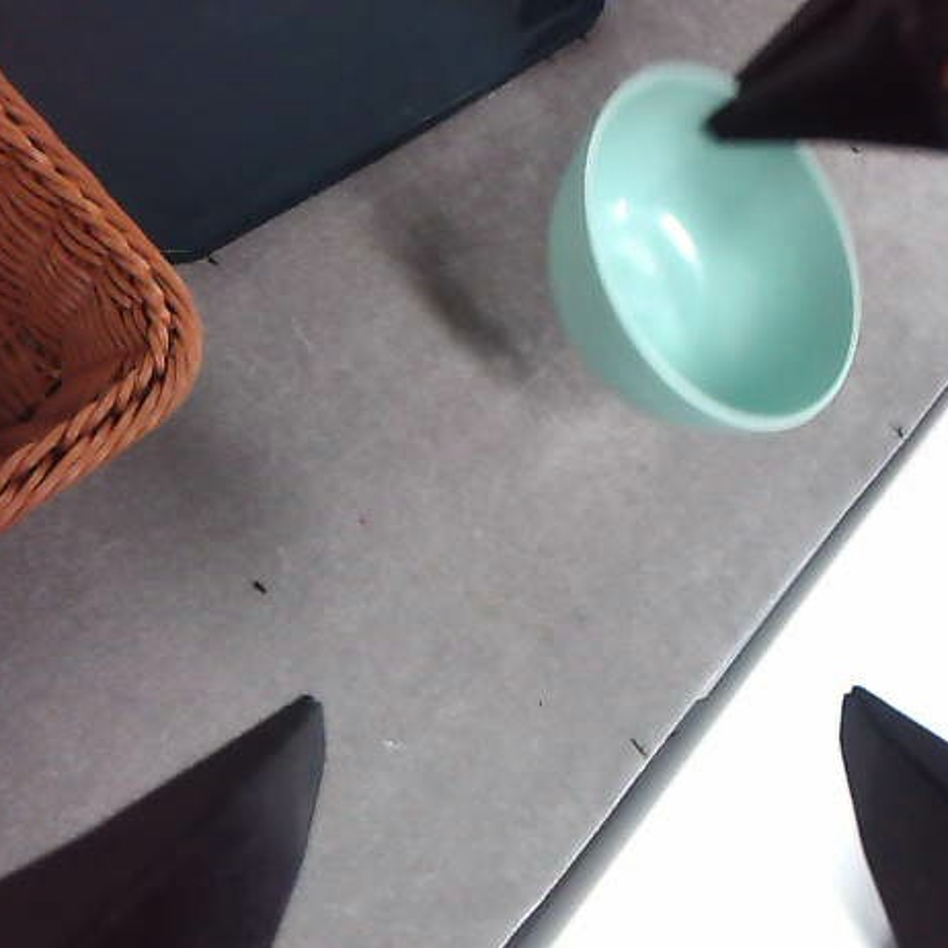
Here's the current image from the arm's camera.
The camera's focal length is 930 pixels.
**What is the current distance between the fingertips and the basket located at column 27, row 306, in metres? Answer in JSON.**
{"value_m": 0.266}

